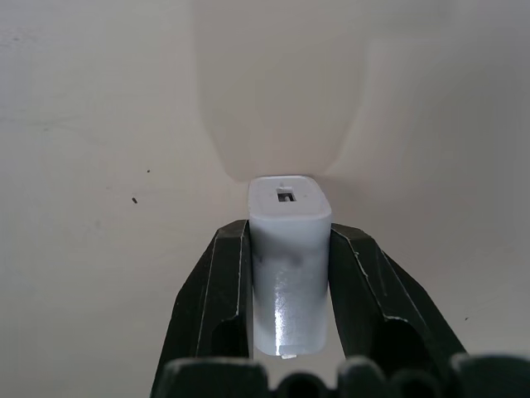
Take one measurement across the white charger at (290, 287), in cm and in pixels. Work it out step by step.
Actual size ≈ 5.4 cm
Opposite edges: (290, 176), (290, 357)
Size in the image = 357 - 176 = 181 px
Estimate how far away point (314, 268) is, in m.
0.09
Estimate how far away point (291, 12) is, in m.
0.10
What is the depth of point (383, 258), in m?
0.07
